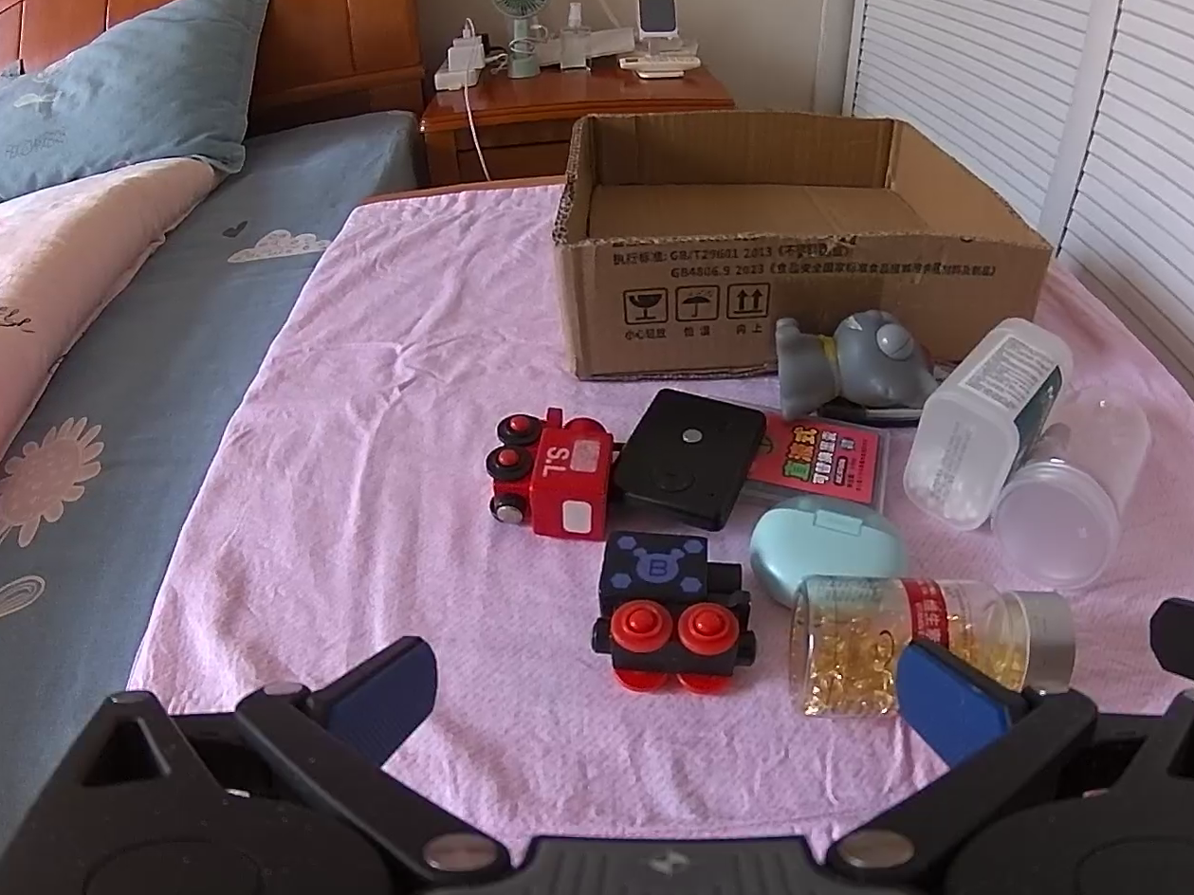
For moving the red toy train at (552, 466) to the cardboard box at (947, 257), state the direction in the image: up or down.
Up
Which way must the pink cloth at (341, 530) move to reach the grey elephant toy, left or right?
Right
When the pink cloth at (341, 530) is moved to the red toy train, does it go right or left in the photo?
Right
